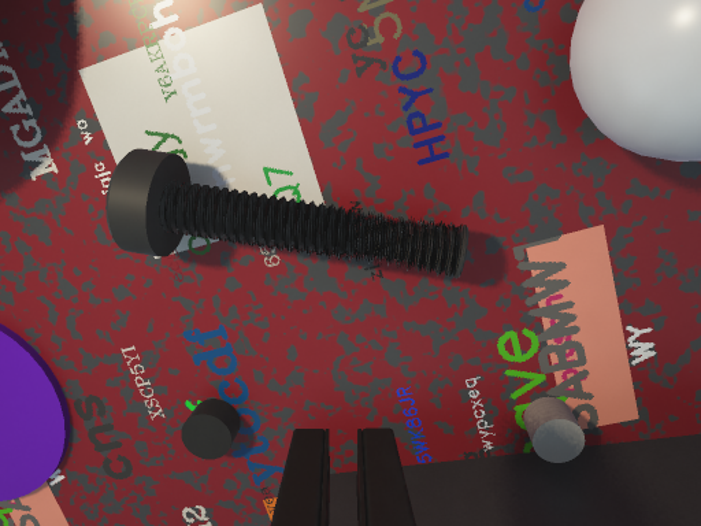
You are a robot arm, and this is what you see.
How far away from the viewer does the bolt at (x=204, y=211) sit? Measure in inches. 7.0 inches
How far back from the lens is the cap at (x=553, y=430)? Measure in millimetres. 200 millimetres
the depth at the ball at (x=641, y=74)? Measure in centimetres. 12.9 centimetres
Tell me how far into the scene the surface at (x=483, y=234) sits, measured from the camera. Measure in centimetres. 19.9 centimetres
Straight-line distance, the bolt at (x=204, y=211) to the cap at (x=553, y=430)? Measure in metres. 0.155 metres
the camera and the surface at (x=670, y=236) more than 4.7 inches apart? Yep
